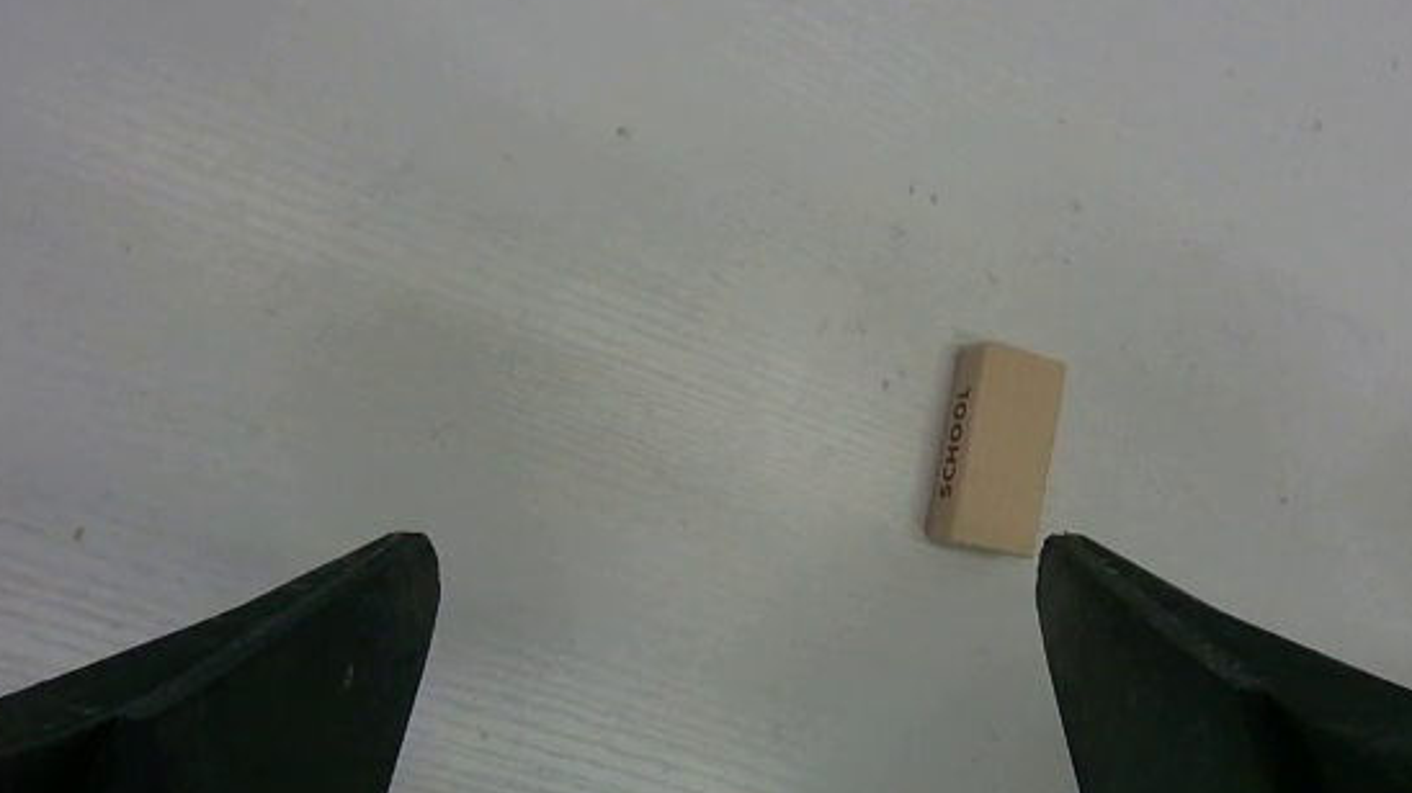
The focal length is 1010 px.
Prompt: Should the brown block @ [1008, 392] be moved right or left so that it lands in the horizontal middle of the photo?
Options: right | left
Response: left

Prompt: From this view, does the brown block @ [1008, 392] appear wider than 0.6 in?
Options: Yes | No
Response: Yes

